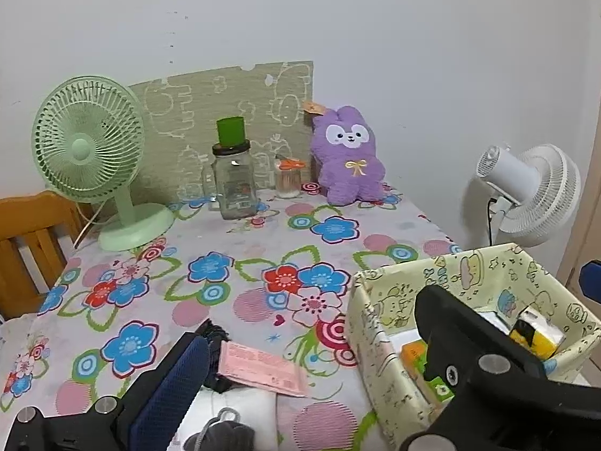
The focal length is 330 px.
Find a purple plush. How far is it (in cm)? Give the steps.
Position in the image: (344, 142)
Edges: (320, 163), (375, 149)
Span in the image = sqrt((375 - 320)^2 + (163 - 149)^2) = 57 px
Actual span: about 11.6 cm
Distance from the camera = focal length * actual span / span in the image = 330 * 11.6 / 57 = 67.2 cm
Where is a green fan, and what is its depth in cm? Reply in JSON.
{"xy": [88, 124], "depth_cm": 36.0}
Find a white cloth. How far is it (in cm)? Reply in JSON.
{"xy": [255, 405], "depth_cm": 25.7}
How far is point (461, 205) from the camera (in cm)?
94.4
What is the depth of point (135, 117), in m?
0.410
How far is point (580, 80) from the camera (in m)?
0.828
